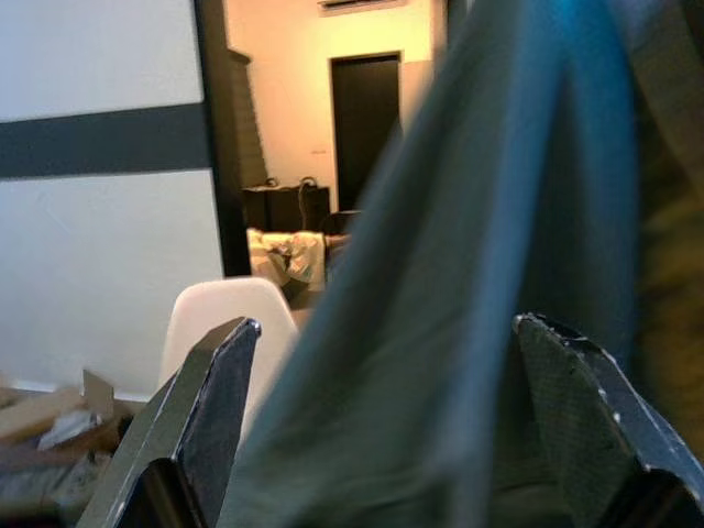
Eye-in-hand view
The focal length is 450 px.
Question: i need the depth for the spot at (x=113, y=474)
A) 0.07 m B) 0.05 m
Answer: A)

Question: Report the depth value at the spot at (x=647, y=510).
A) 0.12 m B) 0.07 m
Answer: B)

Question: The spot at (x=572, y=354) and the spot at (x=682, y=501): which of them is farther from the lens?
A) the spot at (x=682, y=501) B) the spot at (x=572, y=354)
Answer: B)

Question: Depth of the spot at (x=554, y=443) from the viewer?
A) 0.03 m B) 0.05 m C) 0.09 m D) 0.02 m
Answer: C)

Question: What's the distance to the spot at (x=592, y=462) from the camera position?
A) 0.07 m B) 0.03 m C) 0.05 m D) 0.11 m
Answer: A)

